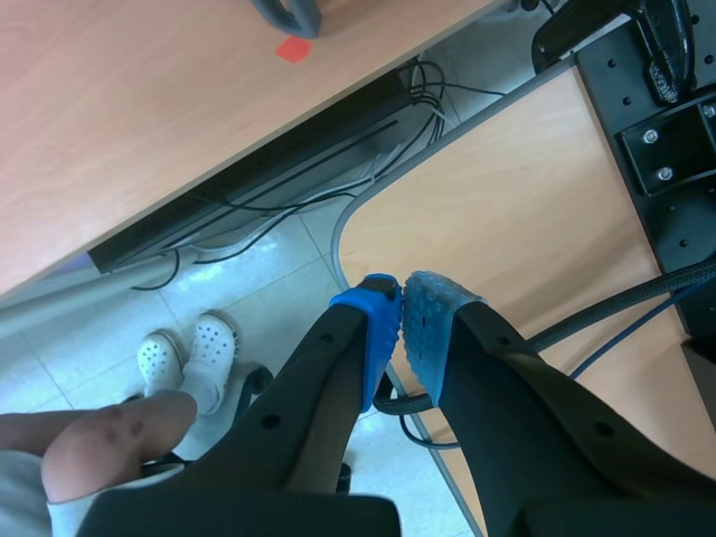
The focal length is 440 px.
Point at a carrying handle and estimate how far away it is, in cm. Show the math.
Pixel: (302, 21)
Endpoints: (266, 19), (321, 19)
Apparent span = 321 - 266 = 55 px
Actual span ≈ 4.1 cm
Distance from the camera = focal length * actual span / apparent span = 440 * 4.1 / 55 = 32.8 cm
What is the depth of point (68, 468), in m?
0.60
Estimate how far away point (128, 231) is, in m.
0.55
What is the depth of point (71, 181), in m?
0.39
